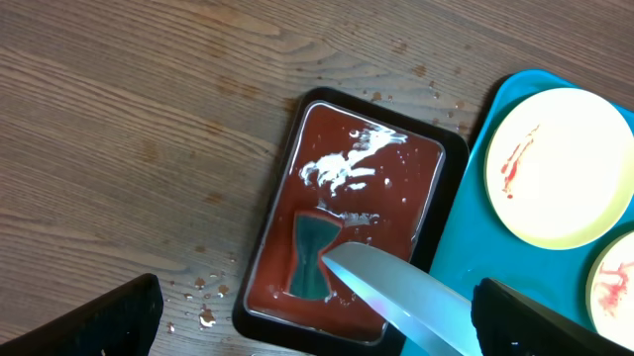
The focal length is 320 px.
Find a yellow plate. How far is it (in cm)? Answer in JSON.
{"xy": [560, 154], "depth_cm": 38.5}
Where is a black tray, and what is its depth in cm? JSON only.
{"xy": [267, 330], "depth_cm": 36.4}
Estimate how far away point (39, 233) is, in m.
0.342
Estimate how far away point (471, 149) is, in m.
0.378
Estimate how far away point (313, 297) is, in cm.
36.8
